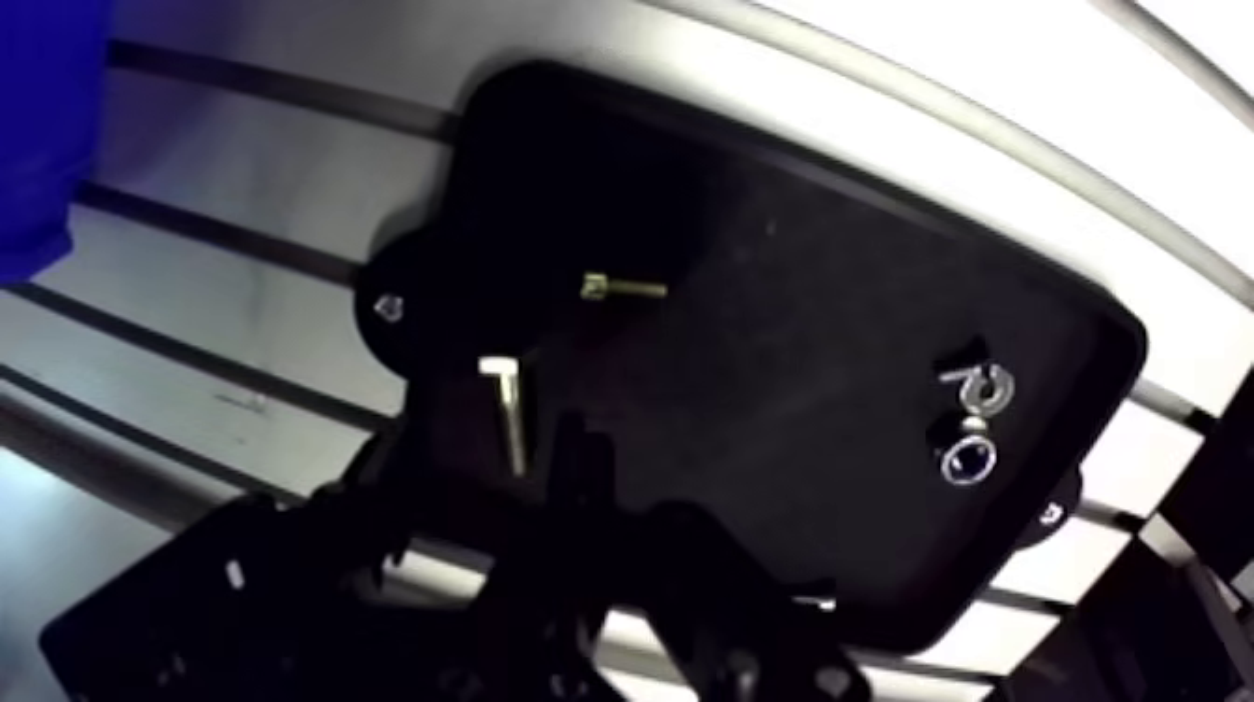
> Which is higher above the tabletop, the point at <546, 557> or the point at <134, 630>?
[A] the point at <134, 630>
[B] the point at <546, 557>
A
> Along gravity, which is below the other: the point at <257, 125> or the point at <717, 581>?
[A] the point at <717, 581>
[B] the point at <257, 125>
B
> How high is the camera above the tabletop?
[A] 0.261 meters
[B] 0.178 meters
B
